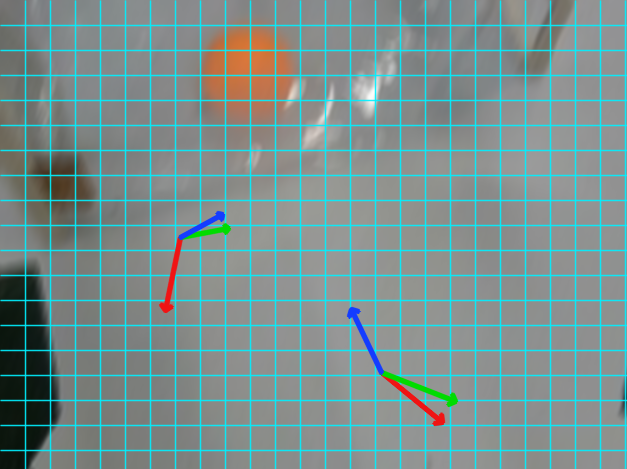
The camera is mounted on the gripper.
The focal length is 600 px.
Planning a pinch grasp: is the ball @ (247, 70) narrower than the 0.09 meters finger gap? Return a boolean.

true

